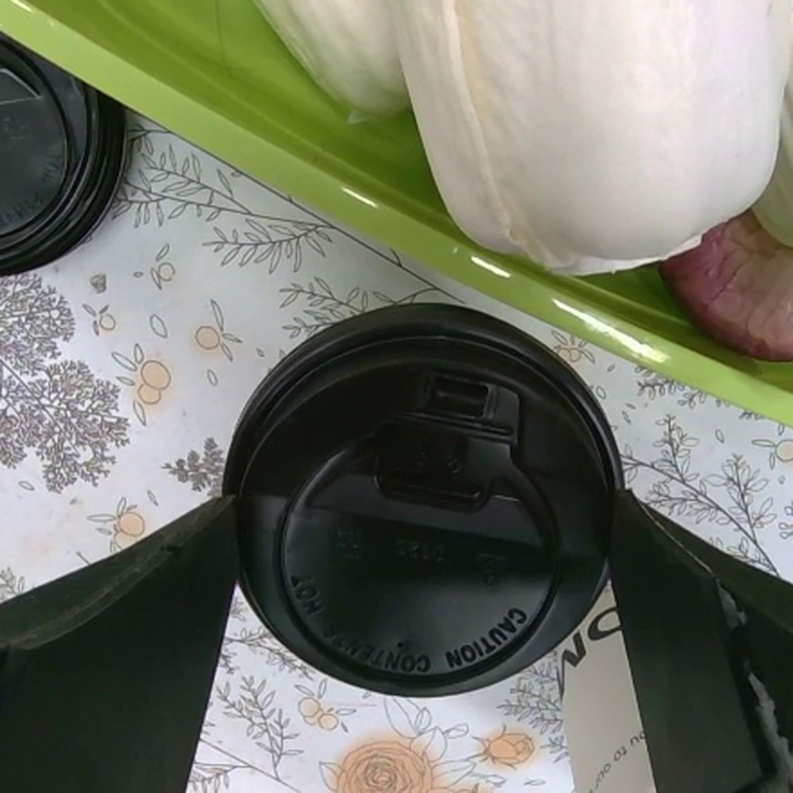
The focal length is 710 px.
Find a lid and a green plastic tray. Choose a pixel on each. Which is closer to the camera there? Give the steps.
Lid: at (424, 476), depth ≈ 13.7 cm
Green plastic tray: at (188, 53), depth ≈ 21.9 cm
Compare the depths: 13.7 < 21.9
Closer: lid
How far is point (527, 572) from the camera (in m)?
0.14
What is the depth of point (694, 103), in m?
0.10
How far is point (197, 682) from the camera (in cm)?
11.9
